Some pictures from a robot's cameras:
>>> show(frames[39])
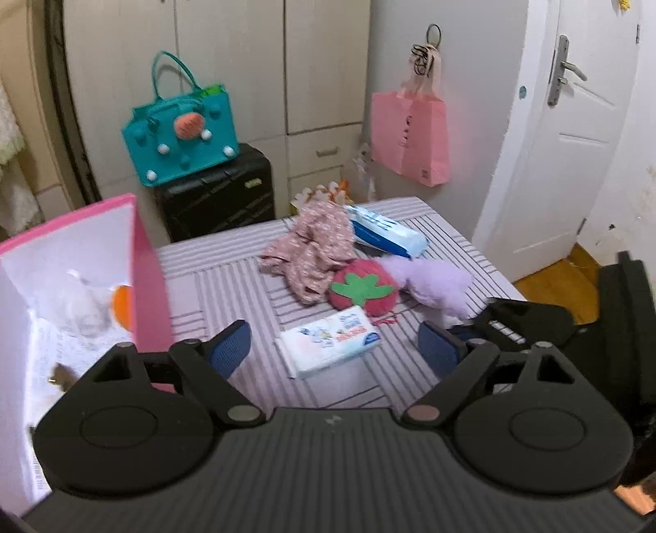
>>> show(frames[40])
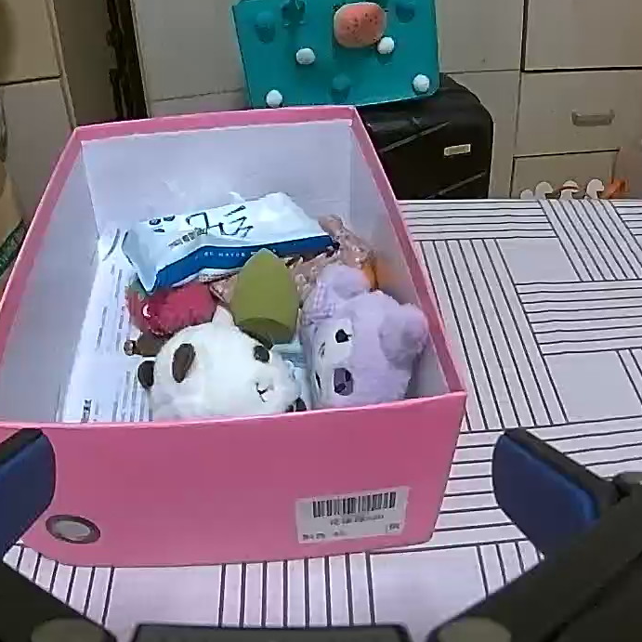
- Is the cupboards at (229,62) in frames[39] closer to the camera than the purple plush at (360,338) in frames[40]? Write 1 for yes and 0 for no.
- 0
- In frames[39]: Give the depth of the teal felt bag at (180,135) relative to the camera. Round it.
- 0.67 metres
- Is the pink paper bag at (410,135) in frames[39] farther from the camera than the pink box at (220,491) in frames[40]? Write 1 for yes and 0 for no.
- 1
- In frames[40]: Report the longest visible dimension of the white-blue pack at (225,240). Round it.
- 0.12 metres
